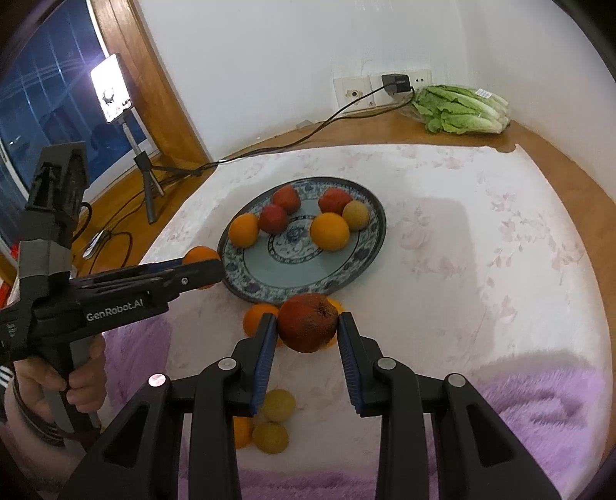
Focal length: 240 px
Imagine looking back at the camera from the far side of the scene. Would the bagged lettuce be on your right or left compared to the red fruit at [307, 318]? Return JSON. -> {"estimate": "left"}
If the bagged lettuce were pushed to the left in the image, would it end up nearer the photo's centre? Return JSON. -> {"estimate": "yes"}
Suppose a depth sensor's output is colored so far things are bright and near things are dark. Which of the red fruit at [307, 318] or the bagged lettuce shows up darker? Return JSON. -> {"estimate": "the red fruit"}
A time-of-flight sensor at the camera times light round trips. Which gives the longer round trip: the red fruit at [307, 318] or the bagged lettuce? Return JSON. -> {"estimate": "the bagged lettuce"}
